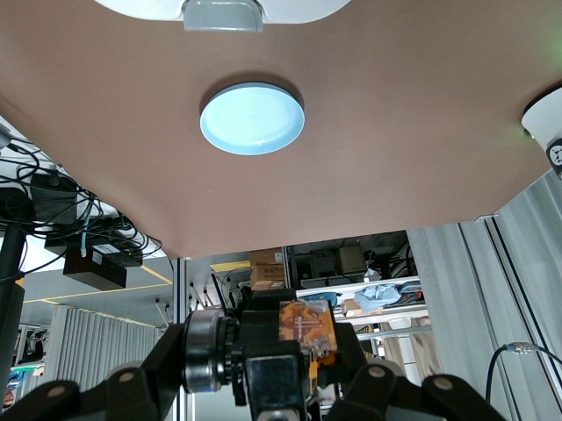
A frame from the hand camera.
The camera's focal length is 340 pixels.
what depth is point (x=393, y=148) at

~76.7 centimetres

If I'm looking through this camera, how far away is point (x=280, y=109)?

~60.8 centimetres

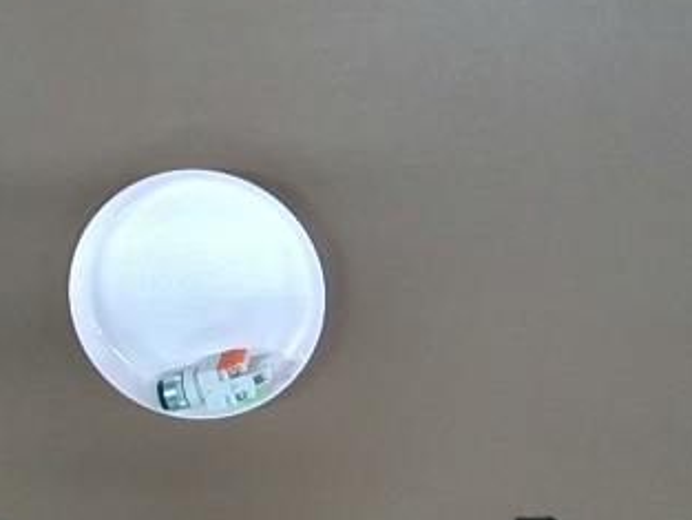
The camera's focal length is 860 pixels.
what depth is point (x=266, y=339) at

~63.3 centimetres

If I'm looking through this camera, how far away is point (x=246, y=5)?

~58.4 centimetres

